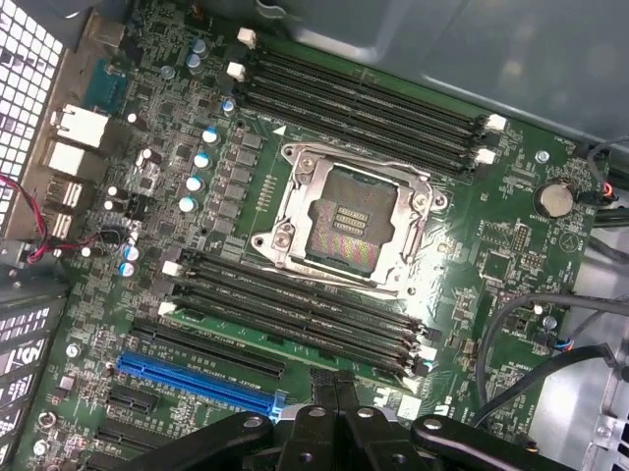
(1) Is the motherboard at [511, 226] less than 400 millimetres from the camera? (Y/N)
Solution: Y.
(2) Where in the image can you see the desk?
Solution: Can't see any desk.
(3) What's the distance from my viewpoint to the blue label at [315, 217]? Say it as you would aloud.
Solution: Not found.
